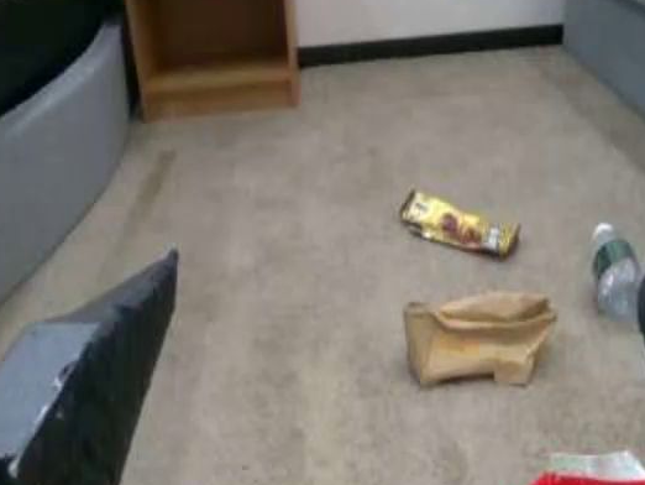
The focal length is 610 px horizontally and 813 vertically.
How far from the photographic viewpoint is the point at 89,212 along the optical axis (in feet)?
3.876

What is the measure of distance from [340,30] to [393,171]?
0.735 meters

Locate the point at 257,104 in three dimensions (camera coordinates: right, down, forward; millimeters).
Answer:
(-166, -268, 1609)

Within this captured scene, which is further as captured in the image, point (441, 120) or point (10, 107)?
point (441, 120)

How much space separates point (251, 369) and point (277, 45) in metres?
1.168

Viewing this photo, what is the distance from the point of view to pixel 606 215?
1.020 meters

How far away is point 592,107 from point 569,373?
0.864m

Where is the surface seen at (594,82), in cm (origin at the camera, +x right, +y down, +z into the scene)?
(72.4, -31.8, 157.2)

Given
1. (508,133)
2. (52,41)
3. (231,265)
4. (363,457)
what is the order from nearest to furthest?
(363,457) < (231,265) < (52,41) < (508,133)

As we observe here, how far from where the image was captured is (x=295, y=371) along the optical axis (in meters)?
0.769

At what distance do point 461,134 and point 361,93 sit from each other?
0.376m

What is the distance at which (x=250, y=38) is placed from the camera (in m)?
1.809

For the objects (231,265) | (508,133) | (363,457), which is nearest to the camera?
(363,457)

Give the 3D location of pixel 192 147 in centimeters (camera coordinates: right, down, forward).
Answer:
(-29.8, -16.2, 142.5)

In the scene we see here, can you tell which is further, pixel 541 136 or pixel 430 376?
pixel 541 136

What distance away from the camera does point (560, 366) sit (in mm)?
736

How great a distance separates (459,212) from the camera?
1.026m

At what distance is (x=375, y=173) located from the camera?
1237 mm

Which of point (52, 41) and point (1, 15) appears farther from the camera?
point (52, 41)

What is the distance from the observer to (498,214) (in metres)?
1.054

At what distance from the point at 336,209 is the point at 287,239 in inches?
4.72

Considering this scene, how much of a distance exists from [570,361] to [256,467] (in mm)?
404

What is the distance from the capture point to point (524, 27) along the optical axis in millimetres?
1860
